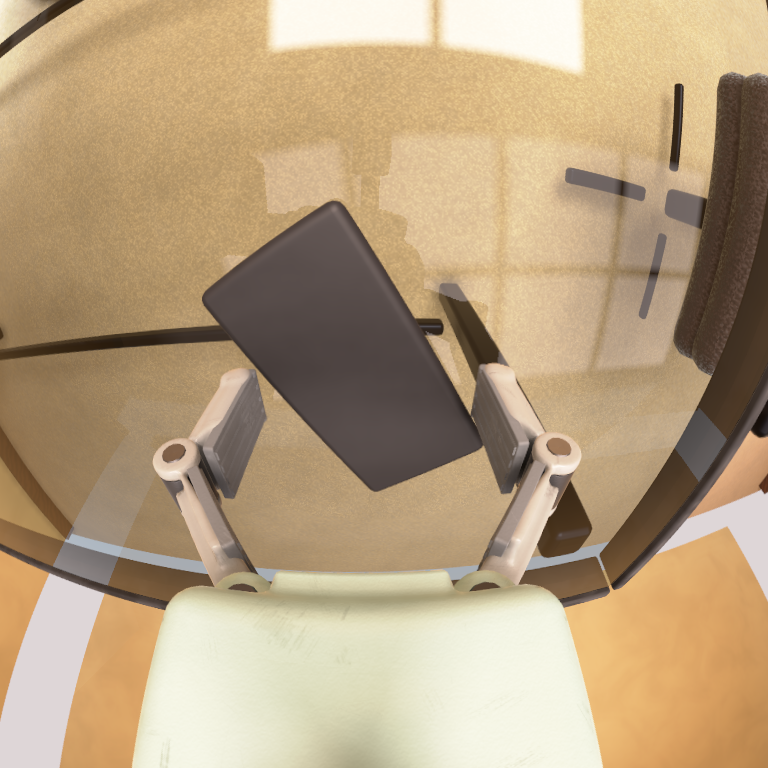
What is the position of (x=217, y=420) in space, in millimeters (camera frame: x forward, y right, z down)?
(105, -52, 11)

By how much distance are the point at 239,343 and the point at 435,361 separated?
2.80 inches

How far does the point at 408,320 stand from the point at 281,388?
0.054 meters

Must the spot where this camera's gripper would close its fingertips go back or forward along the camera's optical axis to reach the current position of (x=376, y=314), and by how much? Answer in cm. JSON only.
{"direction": "back", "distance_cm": 1.8}

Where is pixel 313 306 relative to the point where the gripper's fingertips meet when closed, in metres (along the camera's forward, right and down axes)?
(-0.021, -0.016, -0.031)

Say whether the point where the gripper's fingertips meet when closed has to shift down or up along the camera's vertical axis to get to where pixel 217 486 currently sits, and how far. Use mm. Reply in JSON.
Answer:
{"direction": "down", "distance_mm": 29}

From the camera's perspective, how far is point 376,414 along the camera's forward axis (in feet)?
0.465

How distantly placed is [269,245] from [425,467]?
0.371ft

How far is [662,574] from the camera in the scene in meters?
1.888

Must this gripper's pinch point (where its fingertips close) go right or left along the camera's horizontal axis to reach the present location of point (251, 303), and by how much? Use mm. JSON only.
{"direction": "left", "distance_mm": 38}

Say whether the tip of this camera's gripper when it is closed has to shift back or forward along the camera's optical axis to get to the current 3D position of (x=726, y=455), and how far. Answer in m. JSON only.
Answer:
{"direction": "forward", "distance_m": 0.053}

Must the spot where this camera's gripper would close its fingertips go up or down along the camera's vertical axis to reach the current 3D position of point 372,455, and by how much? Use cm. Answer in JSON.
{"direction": "down", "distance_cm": 2.6}

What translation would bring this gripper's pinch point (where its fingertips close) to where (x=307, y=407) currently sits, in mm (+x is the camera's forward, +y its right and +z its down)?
(3, -23, 4)

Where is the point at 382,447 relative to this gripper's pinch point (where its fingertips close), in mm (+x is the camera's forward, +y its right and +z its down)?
(16, 6, 22)

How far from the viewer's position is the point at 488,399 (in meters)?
0.123

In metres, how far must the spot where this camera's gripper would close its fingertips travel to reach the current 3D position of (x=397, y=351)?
0.023

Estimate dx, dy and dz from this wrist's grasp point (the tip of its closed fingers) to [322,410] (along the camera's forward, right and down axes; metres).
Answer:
(0.004, -0.017, 0.005)

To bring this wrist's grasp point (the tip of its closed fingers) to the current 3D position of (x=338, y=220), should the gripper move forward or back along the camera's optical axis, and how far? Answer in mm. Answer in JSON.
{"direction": "back", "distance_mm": 37}

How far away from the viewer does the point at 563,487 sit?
0.095 m

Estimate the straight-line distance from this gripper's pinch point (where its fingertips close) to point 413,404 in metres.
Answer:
0.018
